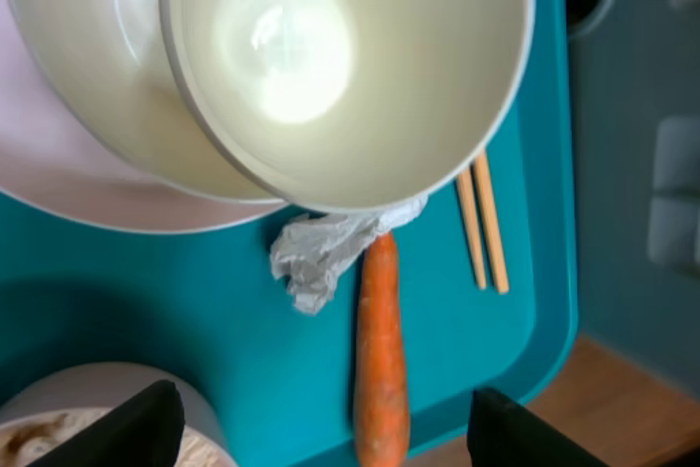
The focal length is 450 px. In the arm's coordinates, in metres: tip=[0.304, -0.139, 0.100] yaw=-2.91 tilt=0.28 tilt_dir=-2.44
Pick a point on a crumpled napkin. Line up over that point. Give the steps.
Crumpled napkin: at (319, 260)
Going straight down, the gripper lands at: (273, 272)
Error right in the picture ≈ 0.013 m
Error up in the picture ≈ 0.009 m
Picture right, in the arm's axes = (cos(yaw), sin(yaw)) = (cos(-2.91), sin(-2.91)) = (-0.973, -0.230)
Picture up, in the arm's axes = (-sin(yaw), cos(yaw)) = (0.230, -0.973)
Move = error right × picture right + error up × picture up = 0.013 × (-0.973, -0.230) + 0.009 × (0.230, -0.973) = (-0.011, -0.012) m
New position = tip + move = (0.304, -0.139) + (-0.011, -0.012) = (0.293, -0.151) m
Length of the move = √((-0.011)² + (-0.012)²) = 0.016 m
Lined up already (within 0.02 m)? 0.016 < 0.02, so yes
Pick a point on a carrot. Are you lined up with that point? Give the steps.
Carrot: at (380, 357)
Going straight down, the gripper lands at: (273, 272)
Error right in the picture ≈ 0.049 m
Error up in the picture ≈ -0.051 m
Picture right, in the arm's axes = (cos(yaw), sin(yaw)) = (cos(-2.91), sin(-2.91)) = (-0.973, -0.230)
Picture up, in the arm's axes = (-sin(yaw), cos(yaw)) = (0.230, -0.973)
Move = error right × picture right + error up × picture up = 0.049 × (-0.973, -0.230) + (-0.051) × (0.230, -0.973) = (-0.059, 0.038) m
New position = tip + move = (0.304, -0.139) + (-0.059, 0.038) = (0.245, -0.101) m
Length of the move = √((-0.059)² + 0.038²) = 0.070 m
Lined up (within 0.02 m)? 0.070 ≥ 0.02, so no
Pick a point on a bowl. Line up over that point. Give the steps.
Bowl: at (340, 82)
Going straight down, the gripper lands at: (273, 272)
Error right in the picture ≈ 0.028 m
Error up in the picture ≈ 0.067 m
Picture right, in the arm's axes = (cos(yaw), sin(yaw)) = (cos(-2.91), sin(-2.91)) = (-0.973, -0.230)
Picture up, in the arm's axes = (-sin(yaw), cos(yaw)) = (0.230, -0.973)
Move = error right × picture right + error up × picture up = 0.028 × (-0.973, -0.230) + 0.067 × (0.230, -0.973) = (-0.012, -0.072) m
New position = tip + move = (0.304, -0.139) + (-0.012, -0.072) = (0.292, -0.211) m
Length of the move = √((-0.012)² + (-0.072)²) = 0.073 m
Lined up already (within 0.02 m)? 0.073 ≥ 0.02, so no
